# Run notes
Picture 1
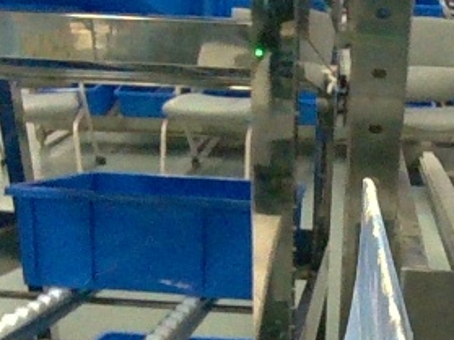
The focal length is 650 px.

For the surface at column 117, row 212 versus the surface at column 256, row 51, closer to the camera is the surface at column 256, row 51.
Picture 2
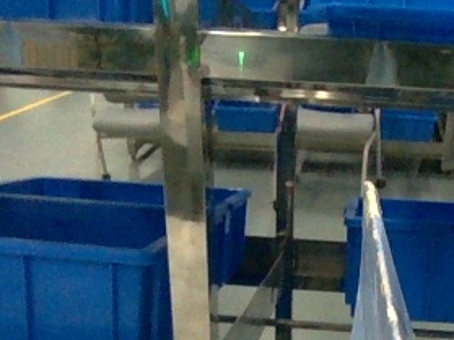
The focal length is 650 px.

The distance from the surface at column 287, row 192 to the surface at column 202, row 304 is 27.5 inches.
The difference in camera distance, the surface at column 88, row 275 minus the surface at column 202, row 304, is 4.1 inches.
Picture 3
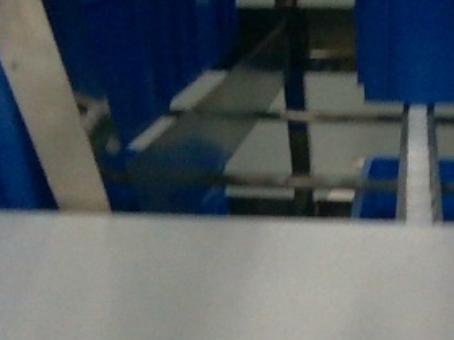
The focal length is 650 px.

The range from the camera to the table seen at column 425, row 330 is 13.2 inches.
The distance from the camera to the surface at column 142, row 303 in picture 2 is 29.4 inches.
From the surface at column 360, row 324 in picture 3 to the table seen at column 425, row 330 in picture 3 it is 1.4 inches.
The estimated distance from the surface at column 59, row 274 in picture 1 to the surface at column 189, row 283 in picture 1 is 9.0 inches.
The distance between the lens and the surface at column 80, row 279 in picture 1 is 46.4 inches.
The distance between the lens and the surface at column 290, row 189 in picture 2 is 52.3 inches.
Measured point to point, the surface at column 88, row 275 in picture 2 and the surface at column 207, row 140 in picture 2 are 9.2 inches apart.
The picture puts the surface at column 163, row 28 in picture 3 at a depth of 32.6 inches.
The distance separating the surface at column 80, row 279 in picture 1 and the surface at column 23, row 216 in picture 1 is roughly 5.5 inches.
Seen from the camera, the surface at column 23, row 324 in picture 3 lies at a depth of 15.3 inches.
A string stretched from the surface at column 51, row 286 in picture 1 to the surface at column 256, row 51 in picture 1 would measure 29.8 inches.
